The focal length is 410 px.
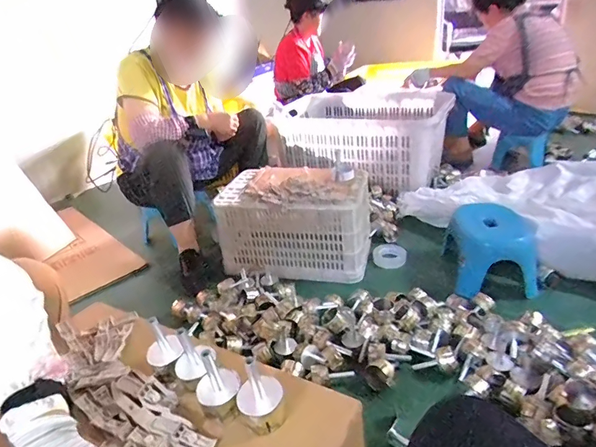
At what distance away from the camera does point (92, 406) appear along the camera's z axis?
61.2 cm

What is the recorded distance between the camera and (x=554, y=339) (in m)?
0.95

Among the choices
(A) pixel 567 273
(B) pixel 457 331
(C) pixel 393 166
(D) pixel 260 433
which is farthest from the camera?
(C) pixel 393 166

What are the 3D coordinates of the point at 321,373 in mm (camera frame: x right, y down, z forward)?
(61, 380, 1030)

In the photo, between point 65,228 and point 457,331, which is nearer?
point 457,331

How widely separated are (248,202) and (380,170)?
85.4cm

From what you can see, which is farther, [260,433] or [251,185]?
[251,185]

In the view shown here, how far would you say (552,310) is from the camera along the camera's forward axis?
1325 mm

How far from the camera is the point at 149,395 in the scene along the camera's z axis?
0.60 meters

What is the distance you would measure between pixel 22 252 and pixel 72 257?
354 millimetres

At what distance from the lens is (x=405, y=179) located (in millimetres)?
2016

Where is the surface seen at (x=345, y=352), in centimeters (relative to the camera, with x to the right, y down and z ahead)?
(13.0, 35.3, 111.4)

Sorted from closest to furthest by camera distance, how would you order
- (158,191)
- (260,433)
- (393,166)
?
(260,433)
(158,191)
(393,166)

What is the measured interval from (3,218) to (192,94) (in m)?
1.10

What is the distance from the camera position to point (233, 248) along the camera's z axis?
1.54 m

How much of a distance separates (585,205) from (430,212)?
55.5cm

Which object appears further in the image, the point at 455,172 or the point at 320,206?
the point at 455,172

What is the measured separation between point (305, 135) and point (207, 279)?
93.2 centimetres

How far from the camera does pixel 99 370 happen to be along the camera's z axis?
2.170 ft

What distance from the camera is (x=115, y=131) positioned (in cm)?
167.8

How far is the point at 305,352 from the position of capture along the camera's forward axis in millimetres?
1090

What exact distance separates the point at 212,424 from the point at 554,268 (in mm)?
1201

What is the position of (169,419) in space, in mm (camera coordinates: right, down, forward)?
(-178, 272, 566)
